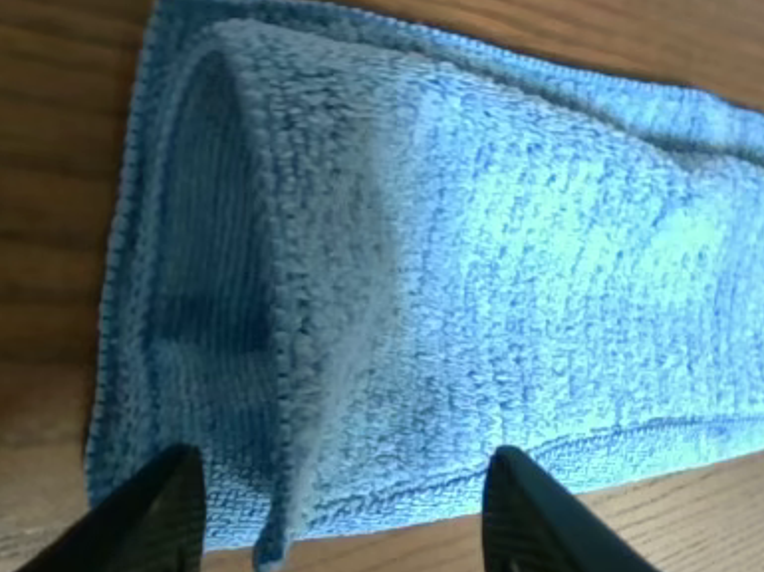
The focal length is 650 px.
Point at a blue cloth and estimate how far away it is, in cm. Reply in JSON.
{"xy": [467, 249], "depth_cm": 14.7}
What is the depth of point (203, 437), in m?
0.12
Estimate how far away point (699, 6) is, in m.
0.21
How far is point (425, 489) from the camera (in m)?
0.15
